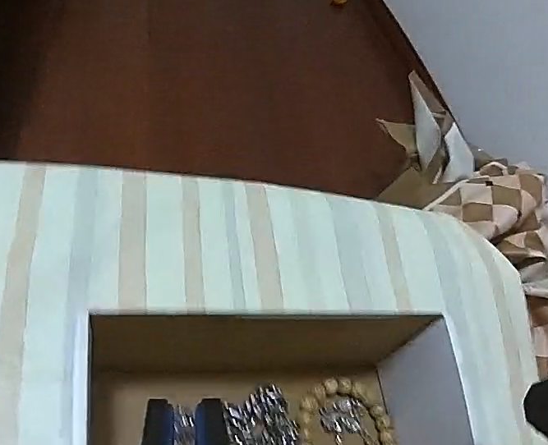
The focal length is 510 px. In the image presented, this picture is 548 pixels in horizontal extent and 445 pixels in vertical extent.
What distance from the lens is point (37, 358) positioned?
23.2 centimetres

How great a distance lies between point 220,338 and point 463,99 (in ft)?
3.793

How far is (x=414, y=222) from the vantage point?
1.236 feet

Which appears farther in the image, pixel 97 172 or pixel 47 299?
pixel 97 172

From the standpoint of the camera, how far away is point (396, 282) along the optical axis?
0.341 meters

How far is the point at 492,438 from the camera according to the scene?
0.966ft

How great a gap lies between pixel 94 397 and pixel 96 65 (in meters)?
0.975

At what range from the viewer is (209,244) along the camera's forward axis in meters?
0.309

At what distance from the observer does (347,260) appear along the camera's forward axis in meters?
0.337

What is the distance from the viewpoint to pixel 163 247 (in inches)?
11.66

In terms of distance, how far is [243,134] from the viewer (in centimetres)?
104.9

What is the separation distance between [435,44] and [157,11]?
0.755 m

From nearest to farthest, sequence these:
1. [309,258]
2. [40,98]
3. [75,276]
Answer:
1. [75,276]
2. [309,258]
3. [40,98]

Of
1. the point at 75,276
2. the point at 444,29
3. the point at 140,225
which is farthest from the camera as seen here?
the point at 444,29

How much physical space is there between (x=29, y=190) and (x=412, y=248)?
0.874ft

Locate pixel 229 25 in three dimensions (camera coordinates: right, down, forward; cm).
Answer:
(-10.2, -53.5, 129.4)

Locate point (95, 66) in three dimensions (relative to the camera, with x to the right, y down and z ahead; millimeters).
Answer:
(-382, -356, 1037)

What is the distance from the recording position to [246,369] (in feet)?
0.861

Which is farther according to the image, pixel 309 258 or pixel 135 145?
pixel 135 145

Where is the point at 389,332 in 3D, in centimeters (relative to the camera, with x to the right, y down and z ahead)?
(6.1, 5.5, 25.3)

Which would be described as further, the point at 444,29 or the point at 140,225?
the point at 444,29

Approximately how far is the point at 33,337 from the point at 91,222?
0.082 metres

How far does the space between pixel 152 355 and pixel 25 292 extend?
85mm
